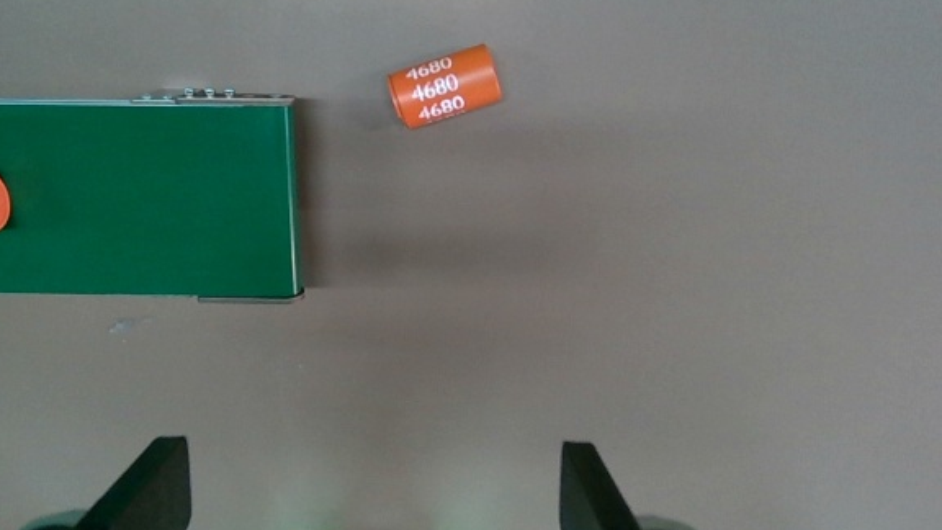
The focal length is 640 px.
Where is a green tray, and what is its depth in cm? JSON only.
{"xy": [159, 195], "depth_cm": 47.1}
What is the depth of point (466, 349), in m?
0.596
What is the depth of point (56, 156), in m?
0.461
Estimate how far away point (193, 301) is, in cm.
57.8
